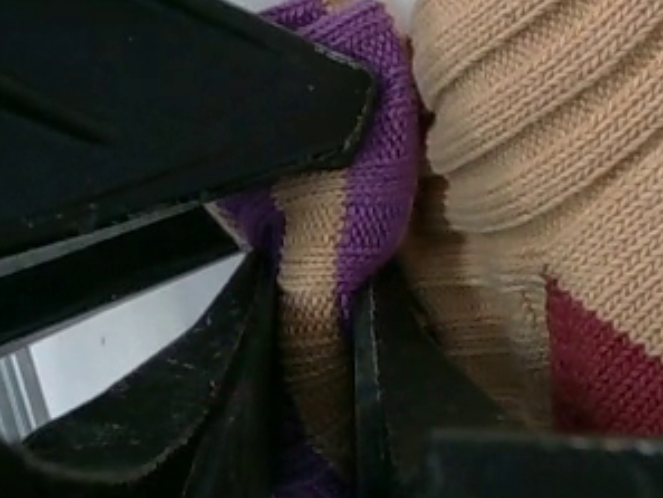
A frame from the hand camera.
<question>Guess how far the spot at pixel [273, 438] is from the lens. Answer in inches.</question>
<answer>I'd estimate 4.7 in.</answer>
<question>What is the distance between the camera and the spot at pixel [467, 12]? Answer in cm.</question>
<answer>11.5 cm from the camera.</answer>
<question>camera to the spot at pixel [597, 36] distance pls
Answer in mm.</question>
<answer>I'd estimate 103 mm.</answer>
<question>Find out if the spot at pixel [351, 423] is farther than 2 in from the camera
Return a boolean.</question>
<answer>true</answer>
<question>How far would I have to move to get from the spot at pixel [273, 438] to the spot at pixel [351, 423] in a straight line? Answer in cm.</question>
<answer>The distance is about 1.3 cm.</answer>
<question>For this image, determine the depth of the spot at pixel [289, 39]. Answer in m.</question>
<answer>About 0.118 m.</answer>
